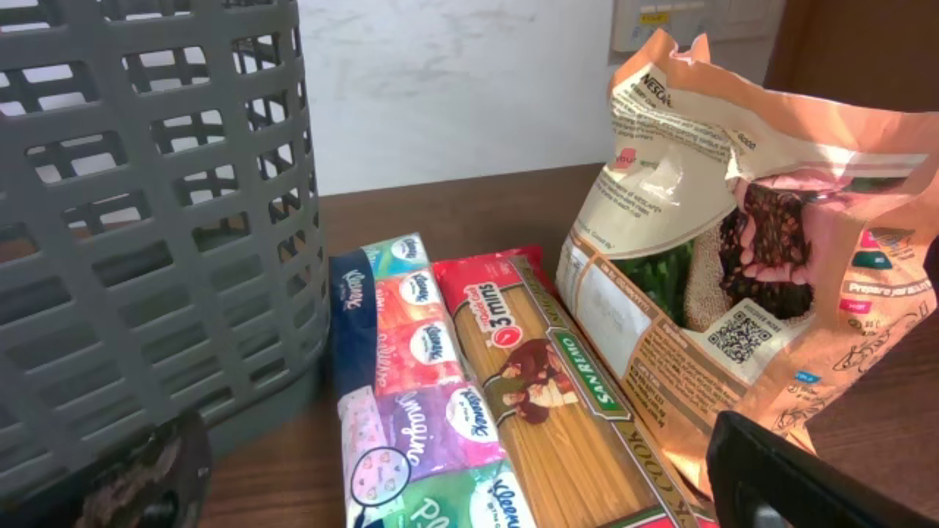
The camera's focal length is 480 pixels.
Distance from the fingertips to the basket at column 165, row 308: 181 millimetres.
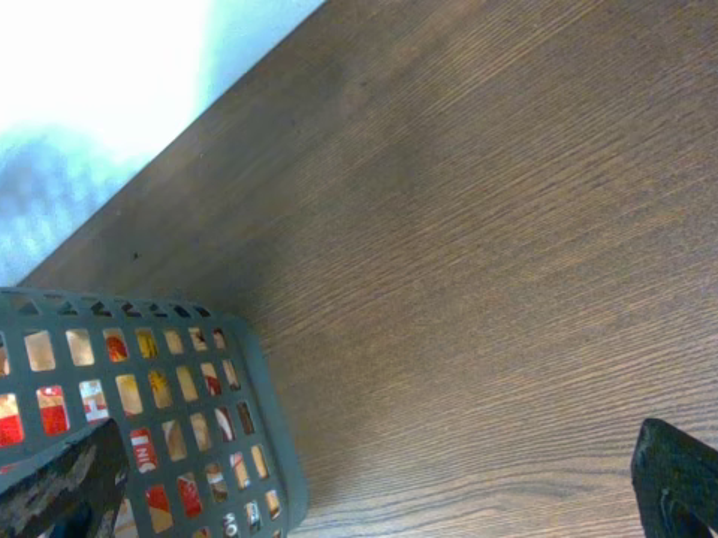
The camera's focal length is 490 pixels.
Distance from the fingertips to the basket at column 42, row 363: 267 millimetres.
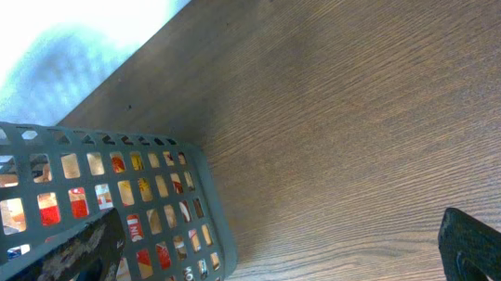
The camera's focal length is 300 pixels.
Distance from the fingertips to the basket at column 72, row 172: 269 millimetres.
